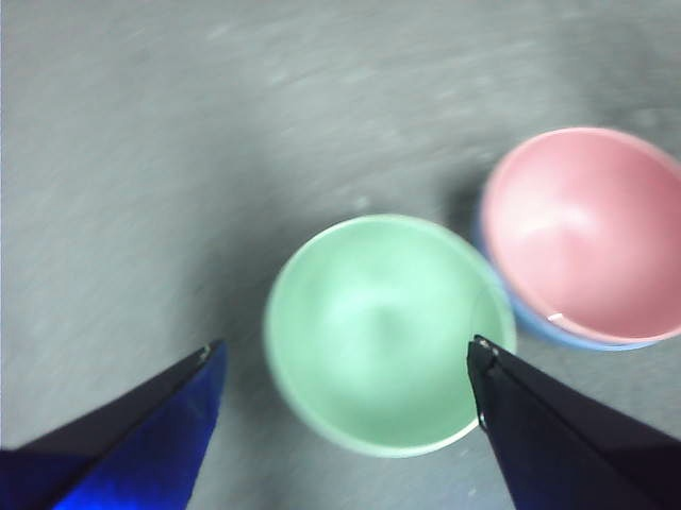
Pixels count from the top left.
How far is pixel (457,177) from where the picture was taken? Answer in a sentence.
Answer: The camera sees pixel (457,177) at a depth of 17.1 inches.
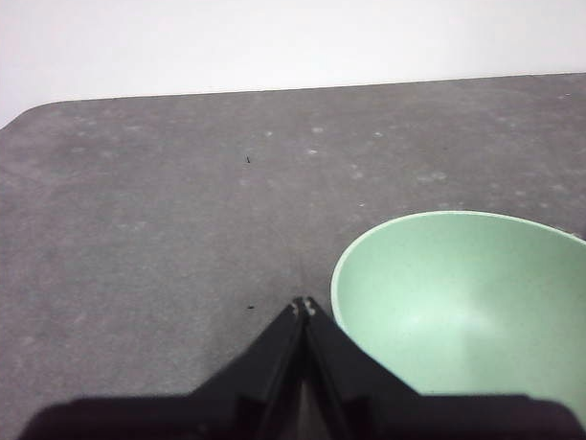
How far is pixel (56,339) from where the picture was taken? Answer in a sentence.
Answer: The camera sees pixel (56,339) at a depth of 11.5 inches.
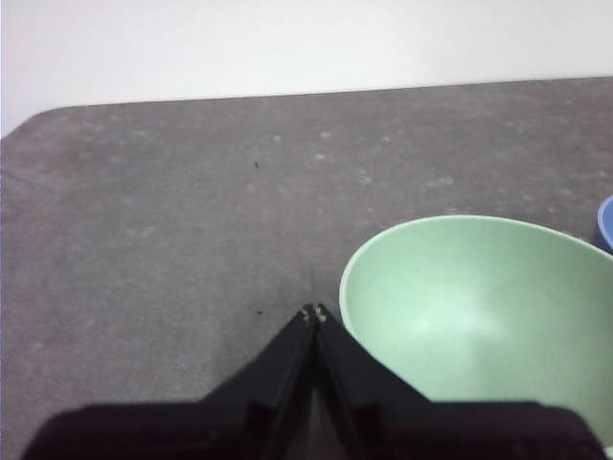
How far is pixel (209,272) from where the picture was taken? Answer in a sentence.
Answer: The camera sees pixel (209,272) at a depth of 13.8 inches.
